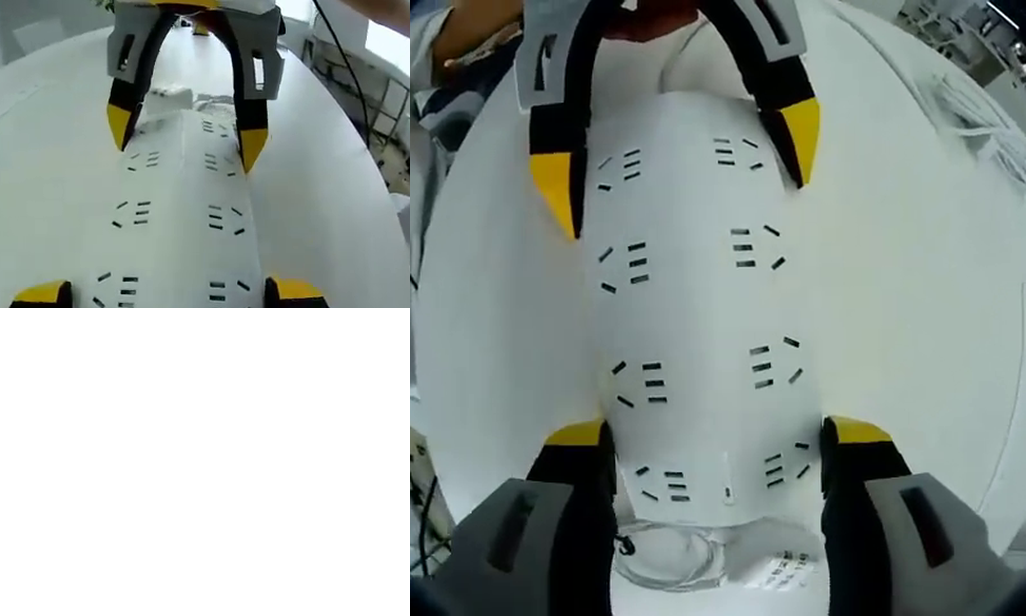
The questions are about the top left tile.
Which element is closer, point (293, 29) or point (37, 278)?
point (37, 278)

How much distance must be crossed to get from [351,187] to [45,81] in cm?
55.8

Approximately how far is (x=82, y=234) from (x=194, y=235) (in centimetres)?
8.5

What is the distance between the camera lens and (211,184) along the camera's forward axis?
14.3cm

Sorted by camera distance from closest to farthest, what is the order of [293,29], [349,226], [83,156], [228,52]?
[349,226], [83,156], [228,52], [293,29]

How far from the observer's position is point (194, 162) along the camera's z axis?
15.3 cm

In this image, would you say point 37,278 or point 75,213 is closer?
point 37,278

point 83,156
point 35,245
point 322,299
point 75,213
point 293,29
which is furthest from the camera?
point 293,29

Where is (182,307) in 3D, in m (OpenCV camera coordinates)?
(-0.007, 0.062, 0.075)

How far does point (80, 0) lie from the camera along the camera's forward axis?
1.68 m

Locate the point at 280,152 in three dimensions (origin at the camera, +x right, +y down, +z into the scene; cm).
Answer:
(8.2, -0.3, 23.2)

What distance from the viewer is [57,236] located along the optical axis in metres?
0.12

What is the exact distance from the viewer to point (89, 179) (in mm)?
172

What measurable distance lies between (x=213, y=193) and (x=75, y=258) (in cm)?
10.0

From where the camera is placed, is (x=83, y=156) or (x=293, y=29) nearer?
(x=83, y=156)

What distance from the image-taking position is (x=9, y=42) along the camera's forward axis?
5.015 ft

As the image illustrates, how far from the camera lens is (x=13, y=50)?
5.268 feet

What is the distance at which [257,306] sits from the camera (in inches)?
3.38

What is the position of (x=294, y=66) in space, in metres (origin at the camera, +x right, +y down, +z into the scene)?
(0.274, -0.262, 0.592)

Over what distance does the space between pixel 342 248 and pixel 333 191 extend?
0.06 metres

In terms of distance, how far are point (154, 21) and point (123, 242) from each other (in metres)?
0.13

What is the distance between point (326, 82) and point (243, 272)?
2.27 m

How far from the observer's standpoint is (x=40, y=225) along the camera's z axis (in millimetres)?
128
